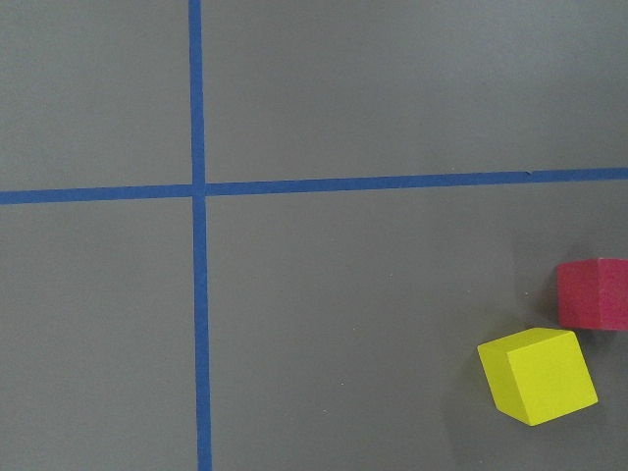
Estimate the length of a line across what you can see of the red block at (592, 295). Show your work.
Actual size ~ 4.8 cm
Opposite edges: (592, 259), (592, 328)
Apparent size = 328 - 259 = 69 px
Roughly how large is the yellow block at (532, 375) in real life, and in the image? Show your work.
Actual size ~ 6.8 cm
Opposite edges: (490, 390), (583, 359)
Apparent size = sqrt((583 - 490)**2 + (390 - 359)**2) = 98 px
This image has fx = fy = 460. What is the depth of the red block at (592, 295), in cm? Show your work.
Depth = focal length * actual size / apparent size = 460 * 4.8 / 69 = 32.0 cm
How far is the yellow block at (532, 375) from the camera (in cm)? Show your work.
Depth = focal length * actual size / apparent size = 460 * 6.8 / 98 = 31.9 cm
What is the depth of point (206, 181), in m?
0.358
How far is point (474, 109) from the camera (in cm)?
37.8
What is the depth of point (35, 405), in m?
0.330
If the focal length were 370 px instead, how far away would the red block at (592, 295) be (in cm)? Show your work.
Depth = focal length * actual size / apparent size = 370 * 4.8 / 69 = 25.7 cm
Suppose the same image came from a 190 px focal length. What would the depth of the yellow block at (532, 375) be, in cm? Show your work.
Depth = focal length * actual size / apparent size = 190 * 6.8 / 98 = 13.2 cm
